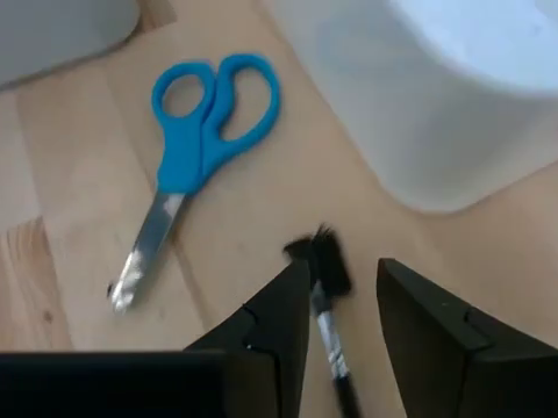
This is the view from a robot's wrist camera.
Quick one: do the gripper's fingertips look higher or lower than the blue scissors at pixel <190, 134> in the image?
lower
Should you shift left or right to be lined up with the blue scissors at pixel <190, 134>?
left
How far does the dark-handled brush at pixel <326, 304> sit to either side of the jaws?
0.6 cm left
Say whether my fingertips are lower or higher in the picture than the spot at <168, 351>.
higher
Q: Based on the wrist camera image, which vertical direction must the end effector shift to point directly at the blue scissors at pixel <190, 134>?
up
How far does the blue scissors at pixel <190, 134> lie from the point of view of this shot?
about 16.0 cm
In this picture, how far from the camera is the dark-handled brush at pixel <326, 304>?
about 13.4 cm
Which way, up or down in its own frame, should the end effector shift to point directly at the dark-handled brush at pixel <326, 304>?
down
